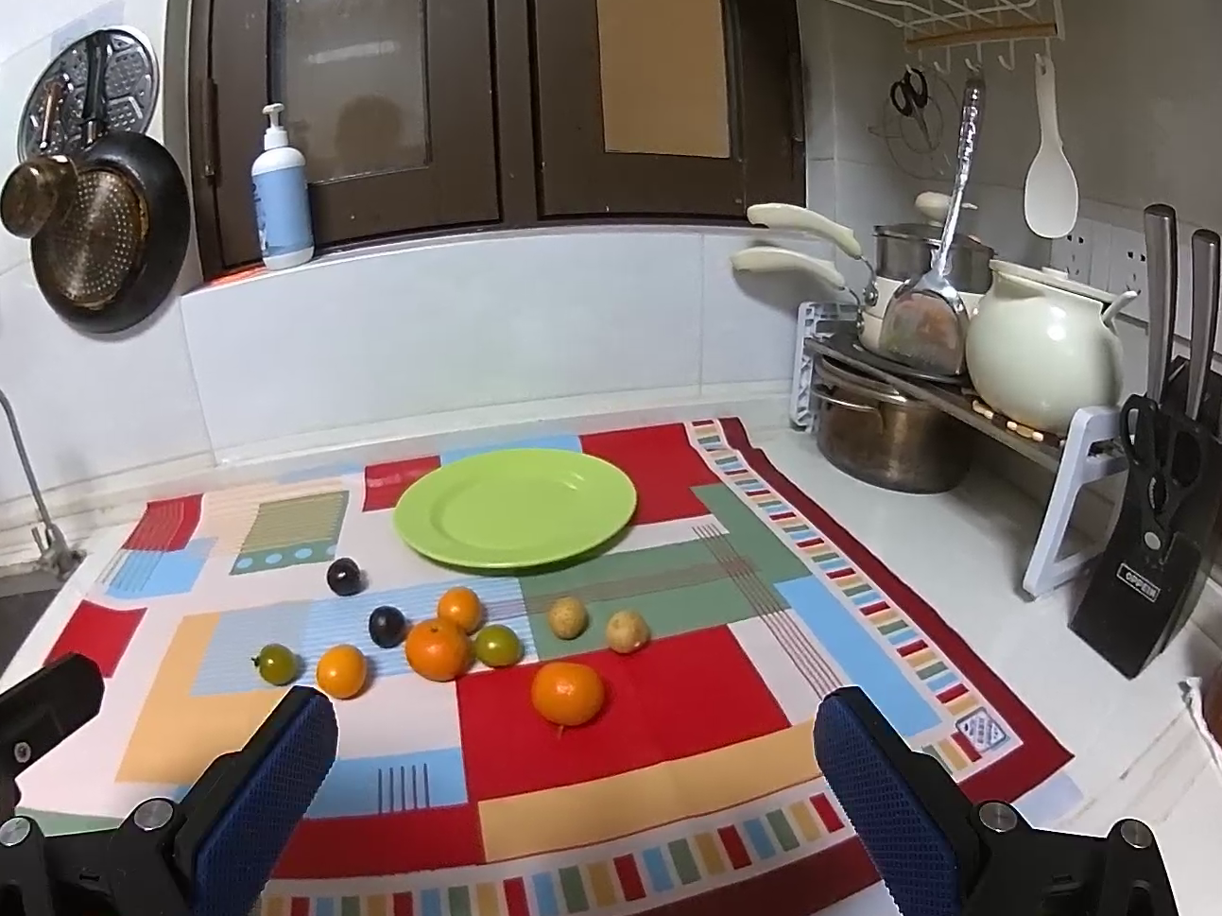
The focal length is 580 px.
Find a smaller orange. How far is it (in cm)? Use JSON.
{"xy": [438, 649], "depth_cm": 34.2}
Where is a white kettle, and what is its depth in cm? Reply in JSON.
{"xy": [1041, 342], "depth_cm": 32.2}
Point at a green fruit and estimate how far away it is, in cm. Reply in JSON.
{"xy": [275, 662], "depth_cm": 33.9}
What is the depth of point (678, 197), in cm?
62.1
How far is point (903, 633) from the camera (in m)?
0.364
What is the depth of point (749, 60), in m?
0.541
